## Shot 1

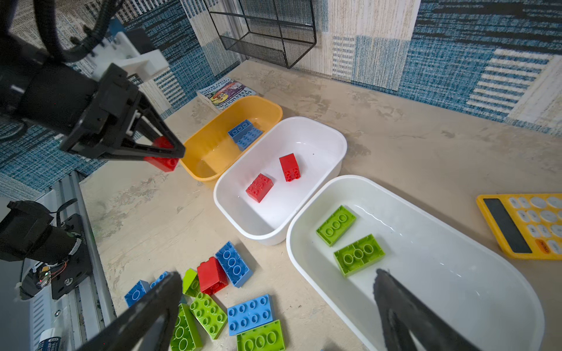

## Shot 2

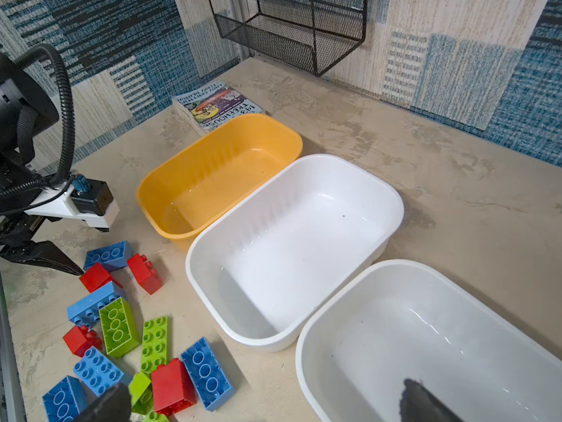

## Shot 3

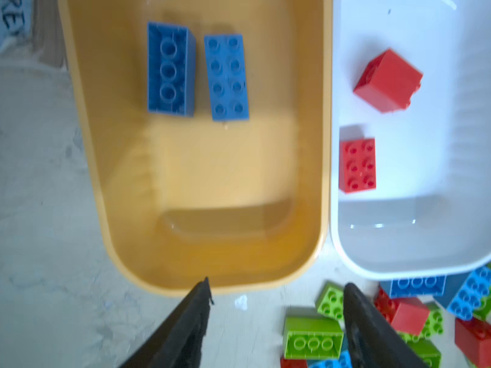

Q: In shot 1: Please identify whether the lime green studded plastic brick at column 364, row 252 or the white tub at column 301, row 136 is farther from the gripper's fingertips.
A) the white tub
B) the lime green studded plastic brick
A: A
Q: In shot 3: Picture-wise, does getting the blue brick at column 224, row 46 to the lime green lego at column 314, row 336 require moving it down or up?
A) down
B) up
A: A
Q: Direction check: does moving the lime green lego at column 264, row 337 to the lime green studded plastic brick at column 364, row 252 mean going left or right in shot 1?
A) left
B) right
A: B
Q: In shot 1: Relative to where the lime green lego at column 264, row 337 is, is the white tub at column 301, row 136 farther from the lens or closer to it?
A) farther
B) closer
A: A
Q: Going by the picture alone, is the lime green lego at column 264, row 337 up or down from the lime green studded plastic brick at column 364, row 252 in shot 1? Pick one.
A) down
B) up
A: A
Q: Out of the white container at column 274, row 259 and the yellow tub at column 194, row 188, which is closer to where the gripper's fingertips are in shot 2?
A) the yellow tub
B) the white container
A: B
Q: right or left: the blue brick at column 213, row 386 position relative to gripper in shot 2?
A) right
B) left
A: B
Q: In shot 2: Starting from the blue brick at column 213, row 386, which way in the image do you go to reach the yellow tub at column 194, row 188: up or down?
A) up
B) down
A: A
